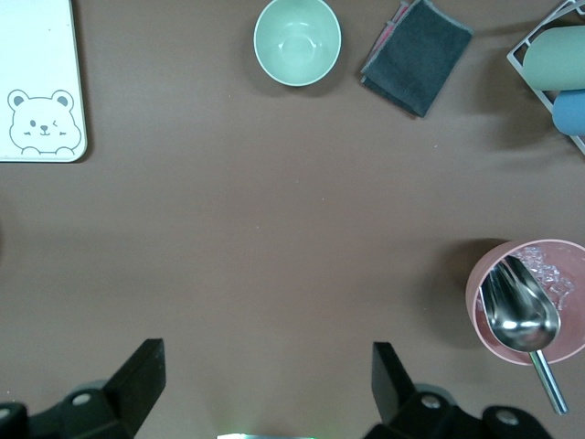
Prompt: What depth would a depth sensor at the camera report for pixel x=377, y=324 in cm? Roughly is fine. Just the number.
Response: 62

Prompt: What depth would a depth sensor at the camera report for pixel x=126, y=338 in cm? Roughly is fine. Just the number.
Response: 63

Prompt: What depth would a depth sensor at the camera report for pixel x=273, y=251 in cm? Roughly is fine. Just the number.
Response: 59

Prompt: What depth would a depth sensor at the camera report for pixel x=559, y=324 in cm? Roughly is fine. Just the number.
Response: 51

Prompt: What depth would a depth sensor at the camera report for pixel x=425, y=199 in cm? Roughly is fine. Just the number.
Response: 57

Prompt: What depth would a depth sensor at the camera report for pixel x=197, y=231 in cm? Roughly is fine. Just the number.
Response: 59

